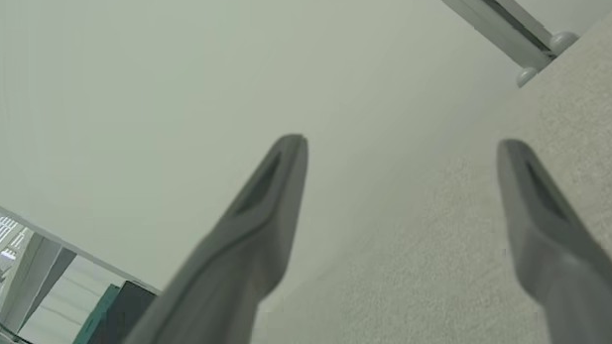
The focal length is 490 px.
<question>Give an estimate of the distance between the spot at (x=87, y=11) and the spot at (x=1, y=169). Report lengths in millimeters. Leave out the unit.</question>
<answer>472</answer>
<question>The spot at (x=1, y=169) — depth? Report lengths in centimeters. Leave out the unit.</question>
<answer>110.7</answer>
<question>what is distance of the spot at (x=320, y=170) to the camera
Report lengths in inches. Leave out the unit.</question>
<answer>35.2</answer>
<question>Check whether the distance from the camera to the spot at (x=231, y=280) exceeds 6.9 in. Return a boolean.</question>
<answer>false</answer>
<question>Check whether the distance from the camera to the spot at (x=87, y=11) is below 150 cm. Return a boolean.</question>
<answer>true</answer>
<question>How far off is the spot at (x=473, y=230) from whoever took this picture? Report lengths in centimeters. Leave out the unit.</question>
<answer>33.0</answer>
